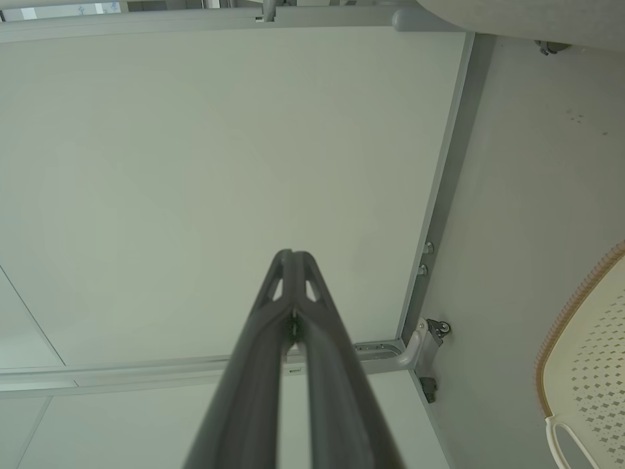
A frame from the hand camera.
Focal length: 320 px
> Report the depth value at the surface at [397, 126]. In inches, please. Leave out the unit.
29.3
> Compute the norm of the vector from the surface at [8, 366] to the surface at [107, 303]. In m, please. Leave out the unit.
0.497
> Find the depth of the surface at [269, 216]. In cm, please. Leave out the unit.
82.0
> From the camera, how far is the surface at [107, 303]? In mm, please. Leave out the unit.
890
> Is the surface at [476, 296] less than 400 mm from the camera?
No.
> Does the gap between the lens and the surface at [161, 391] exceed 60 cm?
Yes.
